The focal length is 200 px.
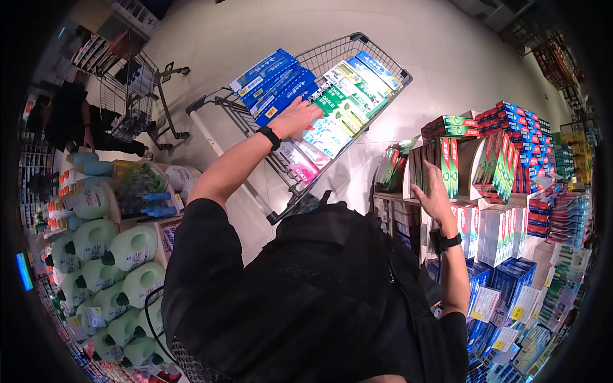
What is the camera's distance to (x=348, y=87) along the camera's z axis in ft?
2.293

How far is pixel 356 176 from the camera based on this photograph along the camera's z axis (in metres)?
1.517

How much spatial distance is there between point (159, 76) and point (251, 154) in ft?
5.380

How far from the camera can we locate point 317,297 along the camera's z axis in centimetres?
18.5

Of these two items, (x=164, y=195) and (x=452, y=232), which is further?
(x=164, y=195)

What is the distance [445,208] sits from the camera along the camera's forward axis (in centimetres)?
40.3

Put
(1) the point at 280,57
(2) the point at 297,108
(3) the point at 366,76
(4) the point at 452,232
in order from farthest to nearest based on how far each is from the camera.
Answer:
(3) the point at 366,76 > (1) the point at 280,57 > (2) the point at 297,108 > (4) the point at 452,232

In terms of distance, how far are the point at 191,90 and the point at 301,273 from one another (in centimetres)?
207.0

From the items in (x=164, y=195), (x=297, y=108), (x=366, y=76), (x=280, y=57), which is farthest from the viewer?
(x=164, y=195)

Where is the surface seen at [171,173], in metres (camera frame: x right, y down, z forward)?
(-1.005, -0.124, 1.173)

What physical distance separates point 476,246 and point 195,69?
259.0cm

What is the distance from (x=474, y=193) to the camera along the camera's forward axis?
21.95 inches

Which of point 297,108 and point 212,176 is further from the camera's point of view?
point 297,108

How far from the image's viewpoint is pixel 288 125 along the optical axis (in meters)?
0.464

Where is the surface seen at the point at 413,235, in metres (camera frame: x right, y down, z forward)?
(0.537, 0.233, 0.879)

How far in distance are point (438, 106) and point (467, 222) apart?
4.984 feet

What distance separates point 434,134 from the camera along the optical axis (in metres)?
0.773

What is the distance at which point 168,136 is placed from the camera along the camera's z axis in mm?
1547

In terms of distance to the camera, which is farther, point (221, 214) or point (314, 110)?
point (314, 110)

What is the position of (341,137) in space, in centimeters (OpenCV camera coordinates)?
(10.1, -16.4, 58.8)

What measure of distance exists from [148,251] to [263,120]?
0.813 m

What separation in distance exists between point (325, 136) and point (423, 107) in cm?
158.8

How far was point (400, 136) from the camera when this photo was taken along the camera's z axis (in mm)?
1619
